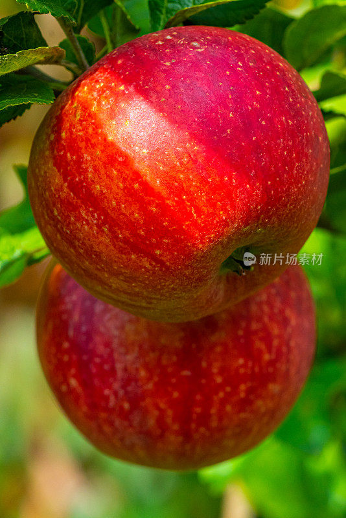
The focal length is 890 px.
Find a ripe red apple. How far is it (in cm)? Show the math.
Position in the image: (179, 171)
Edge pixels: (59, 259), (300, 78)
Size in the image = √((300 − 59)² + (259 − 78)²) = 301 px
Actual size ≈ 7.7 cm
Distance from the camera = focal length × actual size ÷ size in the image = 890 × 7.7 ÷ 301 = 22.8 cm
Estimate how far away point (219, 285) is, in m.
0.250
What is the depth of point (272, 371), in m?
0.290
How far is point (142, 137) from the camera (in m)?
0.221
